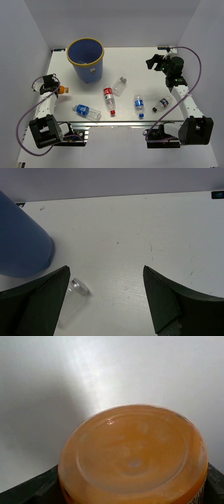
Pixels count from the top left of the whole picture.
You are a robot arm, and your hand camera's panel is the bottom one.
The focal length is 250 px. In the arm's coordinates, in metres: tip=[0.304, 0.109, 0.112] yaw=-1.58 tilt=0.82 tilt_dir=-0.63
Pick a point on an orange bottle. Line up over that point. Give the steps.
Orange bottle: at (134, 481)
Going straight down, the gripper lands at: (84, 426)
Error right in the image ≈ -0.028 m, after correcting for the viewing angle (in raw pixels, the point is right of the landing spot)
Error up in the image ≈ 0.012 m, after correcting for the viewing angle (in raw pixels, the point is below the landing spot)
Image right, in the arm's axes = (cos(yaw), sin(yaw)) = (cos(-1.58), sin(-1.58)) = (-0.009, -1.000)
Image up, in the arm's axes = (-sin(yaw), cos(yaw)) = (1.000, -0.009)
Move = error right × image right + error up × image up = -0.028 × (-0.009, -1.000) + 0.012 × (1.000, -0.009) = (0.012, 0.028) m
Goal = tip + move = (0.304, 0.109) + (0.012, 0.028) = (0.316, 0.137) m
Length of the move = √(0.012² + 0.028²) = 0.030 m
Lined up already (within 0.02 m)? 0.030 ≥ 0.02, so no
